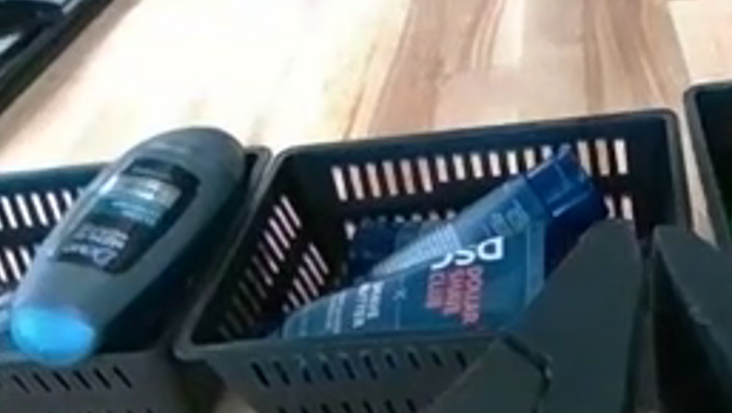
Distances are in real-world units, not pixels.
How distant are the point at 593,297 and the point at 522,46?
46.8 centimetres

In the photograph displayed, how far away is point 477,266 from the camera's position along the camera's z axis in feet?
0.977

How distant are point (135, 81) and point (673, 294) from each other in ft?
1.891

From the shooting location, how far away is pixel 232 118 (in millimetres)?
547

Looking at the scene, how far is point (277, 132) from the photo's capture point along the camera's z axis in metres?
0.520

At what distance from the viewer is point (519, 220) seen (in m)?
0.311

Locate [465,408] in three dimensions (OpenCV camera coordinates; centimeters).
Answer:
(0.7, 1.4, 6.6)

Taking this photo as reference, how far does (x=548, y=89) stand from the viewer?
19.10 inches

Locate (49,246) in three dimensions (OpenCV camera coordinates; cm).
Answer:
(-9.7, 1.2, 32.1)

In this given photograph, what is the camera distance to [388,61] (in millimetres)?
560

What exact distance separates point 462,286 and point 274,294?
0.276 ft

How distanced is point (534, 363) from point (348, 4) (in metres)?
0.604

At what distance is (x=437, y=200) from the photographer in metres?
0.372

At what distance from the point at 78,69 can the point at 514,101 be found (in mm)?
325

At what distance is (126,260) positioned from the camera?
31.3 centimetres

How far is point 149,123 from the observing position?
0.569m

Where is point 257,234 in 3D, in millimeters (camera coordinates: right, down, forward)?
(-37, 10, 351)
